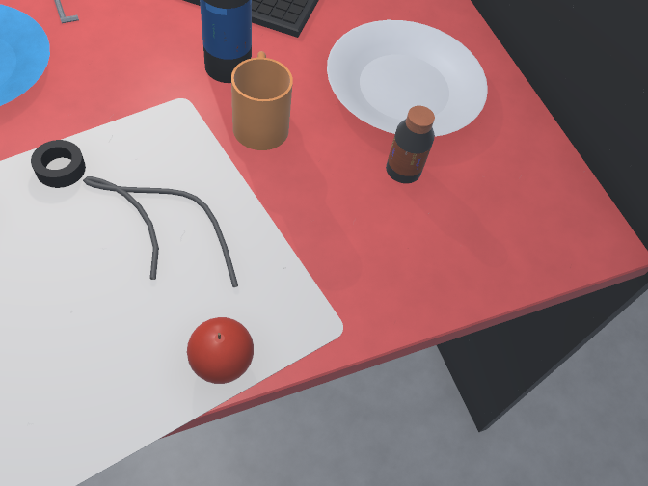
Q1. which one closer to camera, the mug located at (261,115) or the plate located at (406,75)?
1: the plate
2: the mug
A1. 2: the mug

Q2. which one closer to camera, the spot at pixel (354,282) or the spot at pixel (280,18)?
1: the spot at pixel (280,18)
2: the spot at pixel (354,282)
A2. 2: the spot at pixel (354,282)

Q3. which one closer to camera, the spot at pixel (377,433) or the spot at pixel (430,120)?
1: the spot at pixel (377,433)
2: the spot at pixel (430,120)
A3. 2: the spot at pixel (430,120)

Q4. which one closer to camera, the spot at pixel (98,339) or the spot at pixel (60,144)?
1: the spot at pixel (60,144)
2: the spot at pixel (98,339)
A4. 2: the spot at pixel (98,339)

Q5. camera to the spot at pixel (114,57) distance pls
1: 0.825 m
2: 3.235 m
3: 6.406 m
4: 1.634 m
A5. 1: 0.825 m

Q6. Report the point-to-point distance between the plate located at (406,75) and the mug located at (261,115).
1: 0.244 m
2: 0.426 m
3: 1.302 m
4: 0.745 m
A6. 1: 0.244 m

